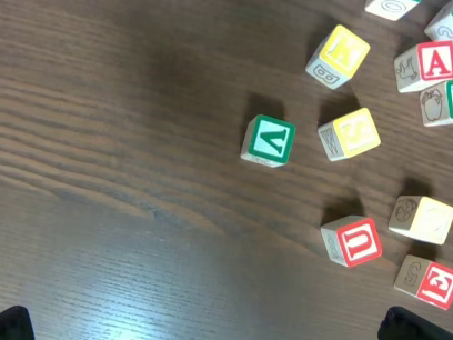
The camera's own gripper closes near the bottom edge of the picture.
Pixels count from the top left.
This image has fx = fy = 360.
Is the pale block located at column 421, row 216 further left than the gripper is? nope
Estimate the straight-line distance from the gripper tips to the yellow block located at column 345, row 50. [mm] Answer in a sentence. Measured at the fingertips, my distance to the yellow block located at column 345, row 50 is 248 mm.
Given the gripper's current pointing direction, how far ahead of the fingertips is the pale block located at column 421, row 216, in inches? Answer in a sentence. The forward offset of the pale block located at column 421, row 216 from the gripper's fingertips along the tool axis is 6.7 in.
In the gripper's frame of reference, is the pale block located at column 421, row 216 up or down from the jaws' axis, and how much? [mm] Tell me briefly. Move the gripper 58 mm down.
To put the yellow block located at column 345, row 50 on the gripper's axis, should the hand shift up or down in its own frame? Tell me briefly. Shift up.
